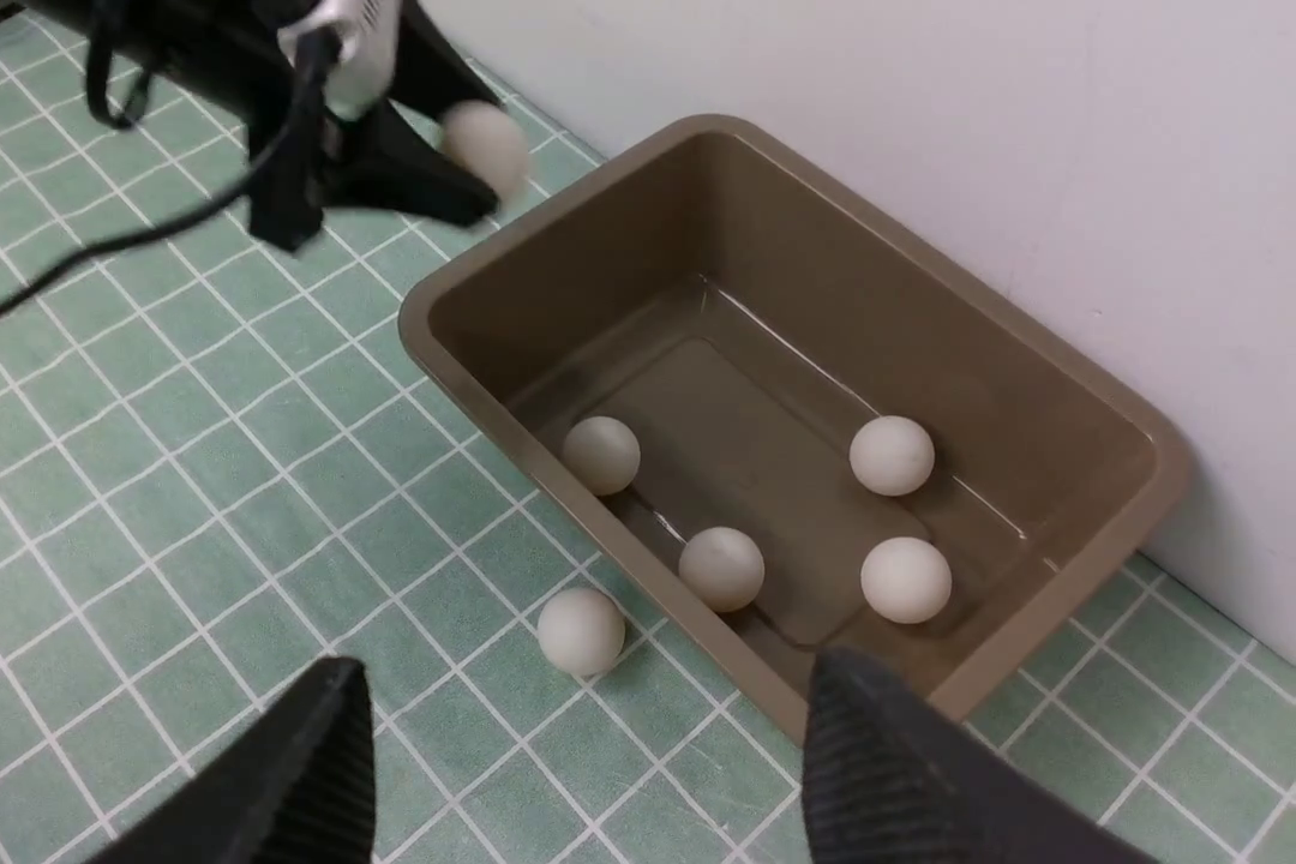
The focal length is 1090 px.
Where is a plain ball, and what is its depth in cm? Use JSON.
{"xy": [904, 577], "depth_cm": 49.6}
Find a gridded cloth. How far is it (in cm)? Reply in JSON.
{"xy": [151, 496], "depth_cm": 55.8}
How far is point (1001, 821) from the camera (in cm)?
8.0
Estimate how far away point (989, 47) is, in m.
0.447
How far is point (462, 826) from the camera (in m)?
0.470
